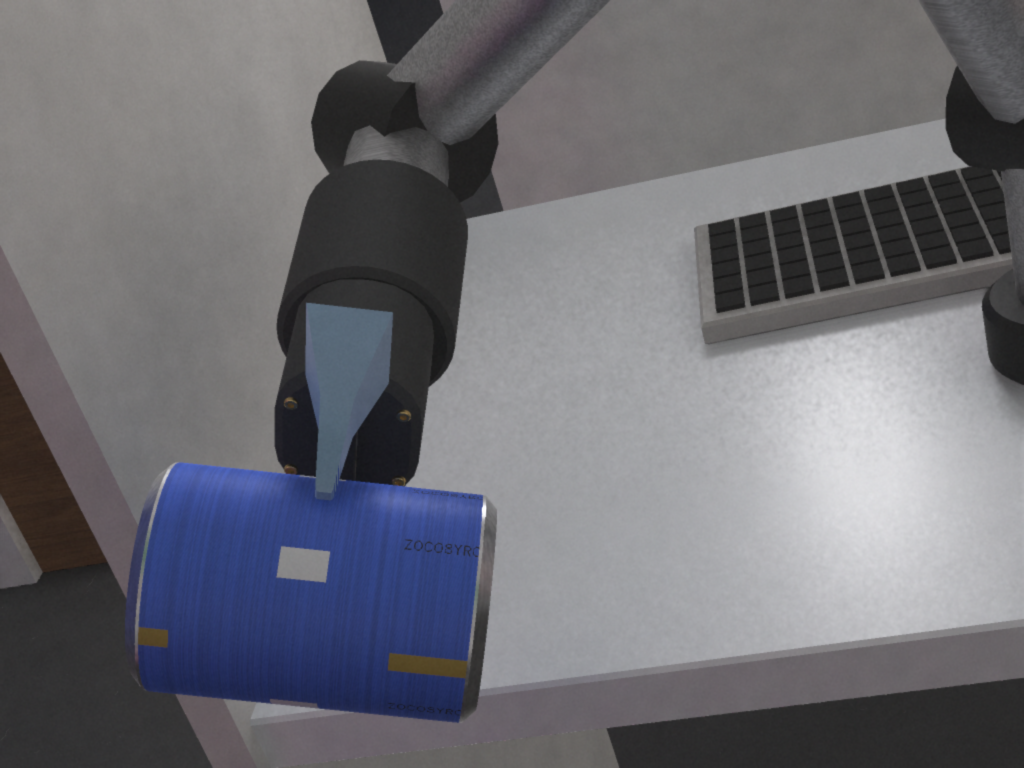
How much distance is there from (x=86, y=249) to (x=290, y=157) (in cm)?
24.9

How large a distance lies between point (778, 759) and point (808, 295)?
77.8 cm

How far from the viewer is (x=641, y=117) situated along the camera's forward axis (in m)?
1.324

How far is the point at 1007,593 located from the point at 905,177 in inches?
16.07

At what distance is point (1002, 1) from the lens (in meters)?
0.590

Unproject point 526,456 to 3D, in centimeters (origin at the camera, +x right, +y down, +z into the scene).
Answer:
(0.8, 3.8, 77.5)

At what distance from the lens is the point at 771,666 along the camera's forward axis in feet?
1.965

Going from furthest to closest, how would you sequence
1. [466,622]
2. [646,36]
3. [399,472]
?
[646,36] > [399,472] > [466,622]

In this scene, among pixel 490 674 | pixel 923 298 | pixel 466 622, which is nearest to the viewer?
pixel 466 622

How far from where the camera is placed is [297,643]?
17.77 inches

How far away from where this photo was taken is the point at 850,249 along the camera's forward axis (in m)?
0.836

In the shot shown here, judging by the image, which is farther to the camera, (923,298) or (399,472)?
(923,298)

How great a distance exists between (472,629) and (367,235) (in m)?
0.182

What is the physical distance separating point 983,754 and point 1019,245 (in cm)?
84.7

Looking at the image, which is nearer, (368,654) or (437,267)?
(368,654)

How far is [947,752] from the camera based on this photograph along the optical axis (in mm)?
1408

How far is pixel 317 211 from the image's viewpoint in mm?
597

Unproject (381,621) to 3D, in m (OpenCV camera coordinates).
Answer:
(-0.040, 0.072, 0.451)

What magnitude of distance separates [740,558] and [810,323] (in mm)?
201

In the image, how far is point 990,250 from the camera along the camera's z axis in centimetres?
79.1

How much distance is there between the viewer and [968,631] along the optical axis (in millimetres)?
579

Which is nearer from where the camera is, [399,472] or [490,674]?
[399,472]

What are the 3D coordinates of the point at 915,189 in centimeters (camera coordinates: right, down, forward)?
(23.8, -11.5, 87.7)
